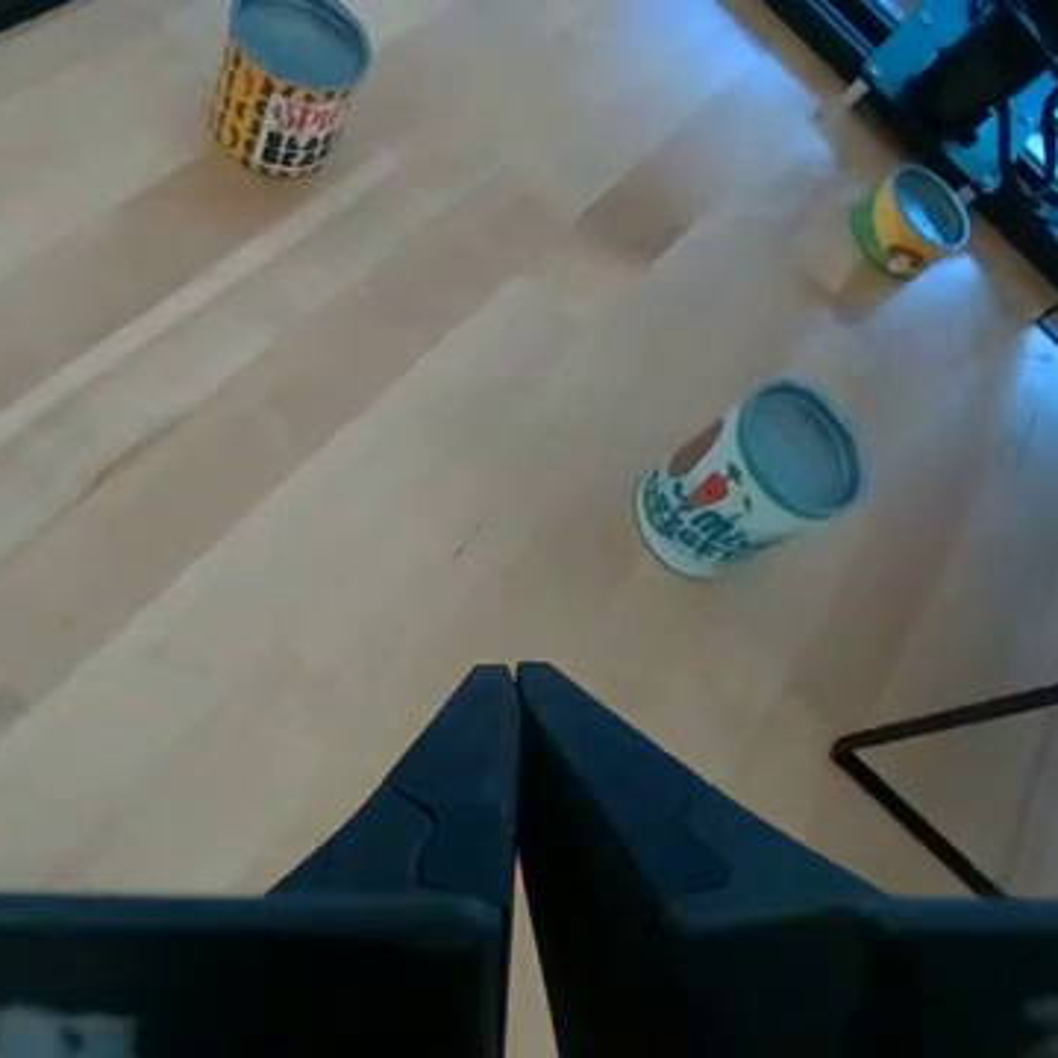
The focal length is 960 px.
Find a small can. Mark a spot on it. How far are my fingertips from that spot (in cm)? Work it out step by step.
Where the fingertips would meet: at (502, 705), depth ≈ 11.0 cm
Small can: at (762, 480), depth ≈ 39.8 cm
Forward = object depth − fingertip depth = 39.8 − 11.0 = 28.8 cm
Right of the fingertips ≈ 13.6 cm
Down from the fingertips ≈ -4.4 cm
Distance = √(forward² + right² + down²) = √(28.8² + 13.6² + (-4.4)²) = 32.2 cm
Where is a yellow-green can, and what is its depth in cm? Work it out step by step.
Location: (298, 57)
Edge pixels: (222, 72), (349, 98)
Span in the image = √((349 − 222)² + (98 − 72)²) = 130 px
True span ≈ 5.7 cm
Distance from the camera = focal length × true span ÷ span in the image = 960 × 5.7 ÷ 130 = 42.1 cm
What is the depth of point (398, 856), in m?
0.062
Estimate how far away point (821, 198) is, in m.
0.619
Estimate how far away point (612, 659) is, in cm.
43.3
